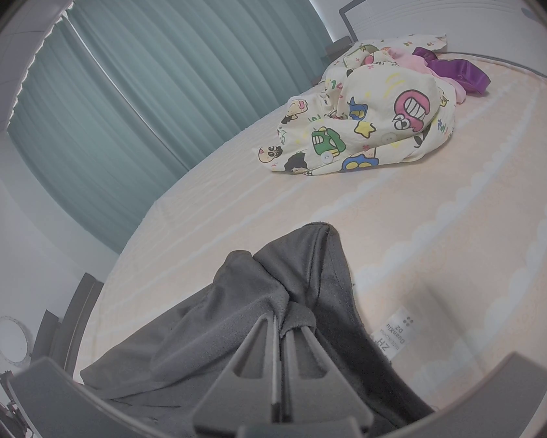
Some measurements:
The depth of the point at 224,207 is 312mm.
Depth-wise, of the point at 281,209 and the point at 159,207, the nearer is the point at 281,209.
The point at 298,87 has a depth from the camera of 1241mm.
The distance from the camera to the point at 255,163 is 384mm.
